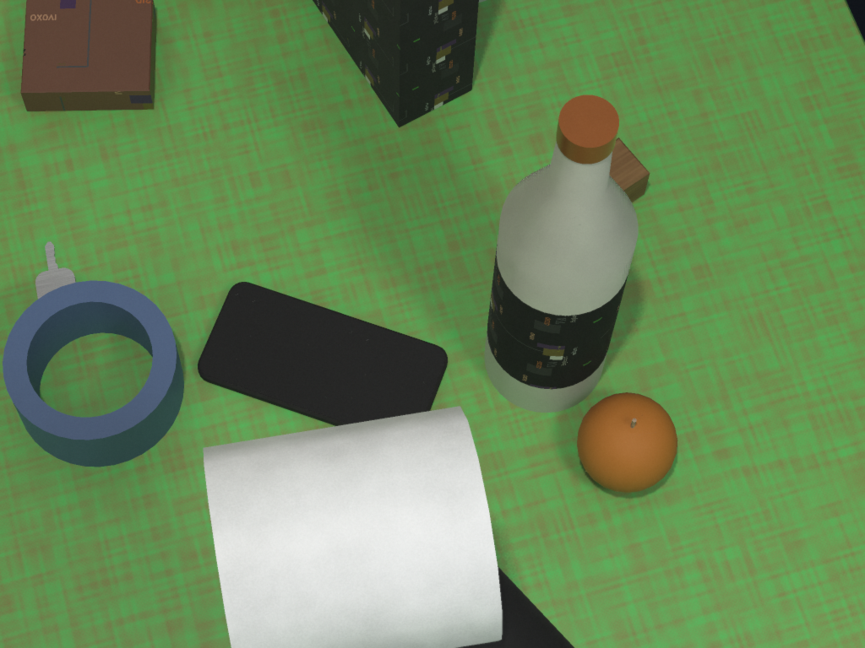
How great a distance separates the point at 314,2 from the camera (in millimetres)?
1331

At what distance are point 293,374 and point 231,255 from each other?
0.318 ft

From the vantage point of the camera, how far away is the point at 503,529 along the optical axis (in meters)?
1.18

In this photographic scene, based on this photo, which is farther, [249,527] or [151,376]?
[151,376]

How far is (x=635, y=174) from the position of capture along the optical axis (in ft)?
4.10

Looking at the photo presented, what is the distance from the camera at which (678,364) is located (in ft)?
4.04

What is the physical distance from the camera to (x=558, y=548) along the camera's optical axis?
3.872 feet

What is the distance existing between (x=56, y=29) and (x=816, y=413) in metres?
0.56

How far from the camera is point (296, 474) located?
0.82 m

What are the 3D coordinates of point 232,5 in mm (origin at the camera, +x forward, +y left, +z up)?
(1332, 137, 219)

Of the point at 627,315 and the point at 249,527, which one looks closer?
the point at 249,527

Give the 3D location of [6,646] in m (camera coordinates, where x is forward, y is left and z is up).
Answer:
(1.148, 0.253, -0.192)

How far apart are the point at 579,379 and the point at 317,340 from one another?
0.559ft

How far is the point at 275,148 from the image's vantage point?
4.224 ft

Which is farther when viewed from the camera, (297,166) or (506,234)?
(297,166)

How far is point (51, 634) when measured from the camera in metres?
1.15
